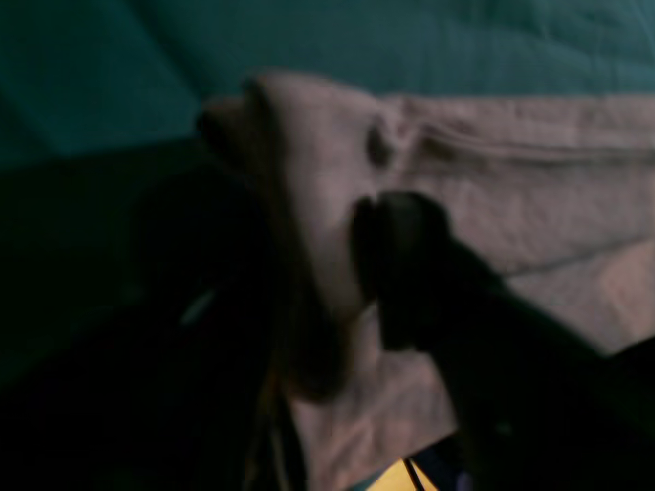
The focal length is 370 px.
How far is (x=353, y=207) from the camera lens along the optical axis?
10.3cm

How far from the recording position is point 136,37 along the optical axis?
9.4cm

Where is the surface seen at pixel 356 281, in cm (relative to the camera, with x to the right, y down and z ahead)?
(0.8, 1.0, 10.1)

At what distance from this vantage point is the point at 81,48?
0.090 meters

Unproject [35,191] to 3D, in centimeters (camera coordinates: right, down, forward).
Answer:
(-7.1, -1.3, 9.2)

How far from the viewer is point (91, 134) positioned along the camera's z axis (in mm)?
94

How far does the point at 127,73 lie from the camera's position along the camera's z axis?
9.5cm

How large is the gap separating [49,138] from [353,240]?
3.10 inches

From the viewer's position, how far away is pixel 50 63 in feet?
0.290

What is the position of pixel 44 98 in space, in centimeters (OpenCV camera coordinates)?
(-6.7, -3.5, 8.9)

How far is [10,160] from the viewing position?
0.089 metres

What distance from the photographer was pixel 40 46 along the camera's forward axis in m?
0.087

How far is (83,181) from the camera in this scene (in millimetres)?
96

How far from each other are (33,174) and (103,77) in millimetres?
29

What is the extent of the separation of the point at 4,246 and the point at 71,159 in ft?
0.087
